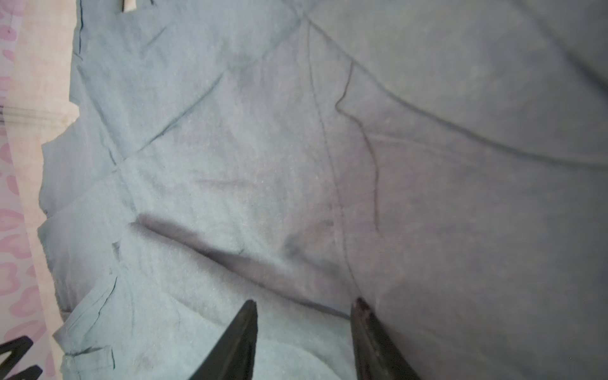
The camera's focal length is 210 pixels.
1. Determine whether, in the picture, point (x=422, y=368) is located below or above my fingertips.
below
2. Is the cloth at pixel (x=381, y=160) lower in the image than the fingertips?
no
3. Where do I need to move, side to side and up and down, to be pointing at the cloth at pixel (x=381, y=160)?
right by 3.6 centimetres, then up by 5.7 centimetres
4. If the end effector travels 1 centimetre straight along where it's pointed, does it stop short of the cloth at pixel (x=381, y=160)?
yes
